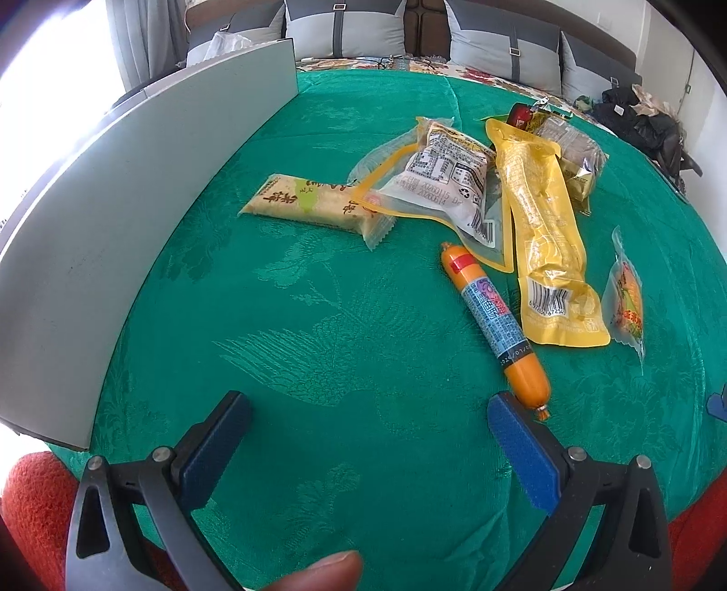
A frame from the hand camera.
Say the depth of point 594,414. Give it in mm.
Depth: 101 millimetres.
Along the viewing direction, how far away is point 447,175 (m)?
Maybe 0.155 metres.
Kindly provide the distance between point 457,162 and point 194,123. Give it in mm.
Best guess: 200 millimetres.
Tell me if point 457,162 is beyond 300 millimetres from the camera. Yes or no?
No.
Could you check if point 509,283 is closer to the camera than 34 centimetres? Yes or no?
Yes.
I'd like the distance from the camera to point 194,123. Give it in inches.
Looks like 5.8 inches.
